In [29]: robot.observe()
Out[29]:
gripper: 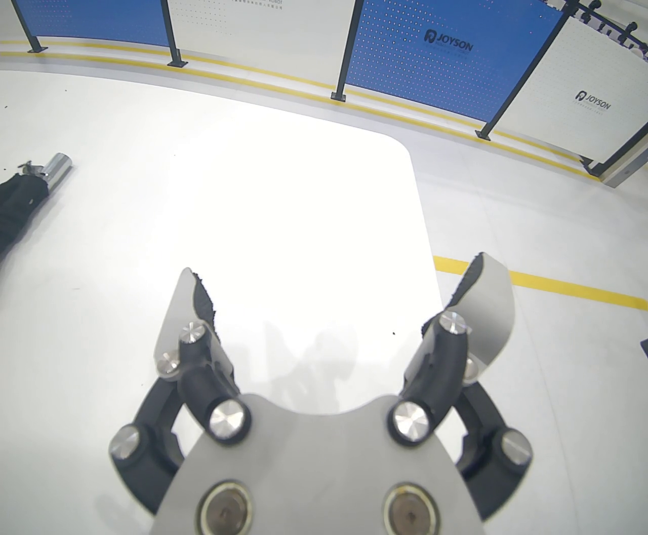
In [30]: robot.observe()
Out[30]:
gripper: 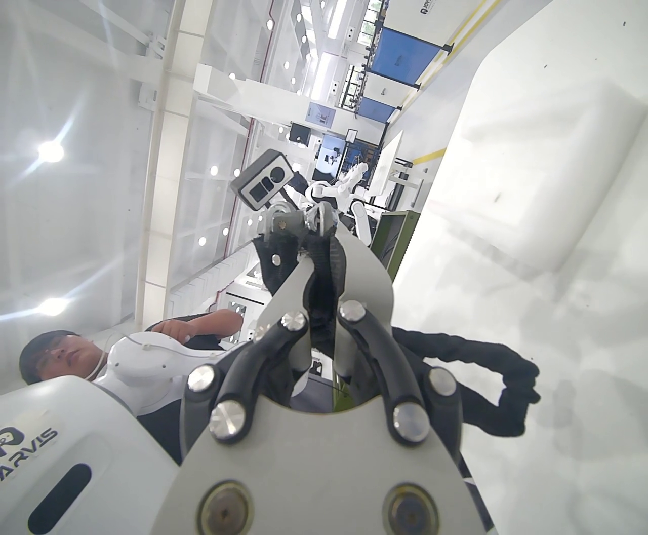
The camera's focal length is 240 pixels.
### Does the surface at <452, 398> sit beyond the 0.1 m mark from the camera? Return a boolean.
False

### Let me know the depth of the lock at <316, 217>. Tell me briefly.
Maybe 0.119 m.

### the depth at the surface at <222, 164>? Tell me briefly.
It's about 4.573 m away.

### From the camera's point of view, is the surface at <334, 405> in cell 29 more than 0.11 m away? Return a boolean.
True

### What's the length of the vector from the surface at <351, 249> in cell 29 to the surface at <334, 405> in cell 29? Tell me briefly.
About 0.153 m apart.

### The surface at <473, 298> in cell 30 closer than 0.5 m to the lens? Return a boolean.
True

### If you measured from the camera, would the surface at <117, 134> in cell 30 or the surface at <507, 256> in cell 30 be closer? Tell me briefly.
The surface at <507, 256> in cell 30 is the nearer one.

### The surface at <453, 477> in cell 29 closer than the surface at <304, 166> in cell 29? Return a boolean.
True

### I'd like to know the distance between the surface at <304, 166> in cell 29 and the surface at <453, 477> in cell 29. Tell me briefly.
The distance is about 0.337 m.

